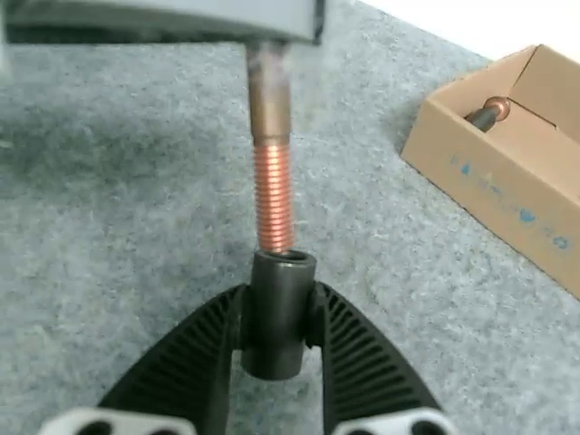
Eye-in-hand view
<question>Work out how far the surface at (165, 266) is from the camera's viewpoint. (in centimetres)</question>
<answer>20.6 centimetres</answer>
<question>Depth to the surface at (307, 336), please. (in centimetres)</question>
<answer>12.3 centimetres</answer>
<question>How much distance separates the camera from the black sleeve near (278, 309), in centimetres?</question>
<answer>11.7 centimetres</answer>
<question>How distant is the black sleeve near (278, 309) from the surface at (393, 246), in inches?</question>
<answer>5.3 inches</answer>
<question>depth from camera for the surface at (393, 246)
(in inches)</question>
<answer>9.3 inches</answer>
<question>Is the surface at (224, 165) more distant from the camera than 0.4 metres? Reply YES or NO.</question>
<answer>NO</answer>
